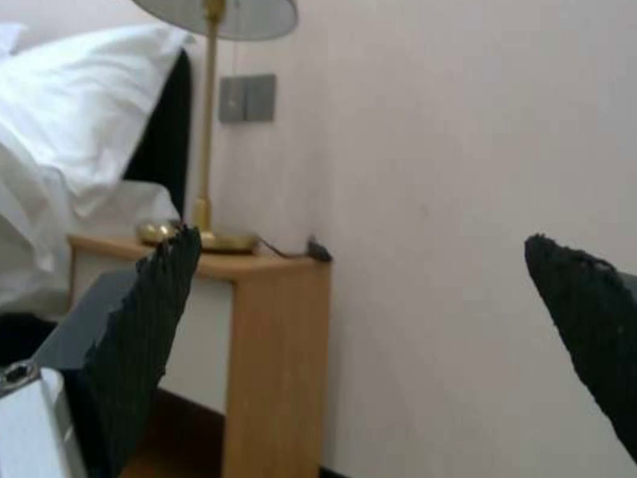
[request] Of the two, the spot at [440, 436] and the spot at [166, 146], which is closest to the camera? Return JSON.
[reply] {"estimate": "spot at [440, 436]"}
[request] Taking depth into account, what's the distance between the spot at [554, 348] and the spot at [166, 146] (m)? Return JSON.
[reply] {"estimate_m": 1.004}
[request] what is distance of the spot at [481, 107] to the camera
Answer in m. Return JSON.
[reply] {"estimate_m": 0.799}
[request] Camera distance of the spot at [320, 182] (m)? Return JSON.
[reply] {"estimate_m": 0.955}
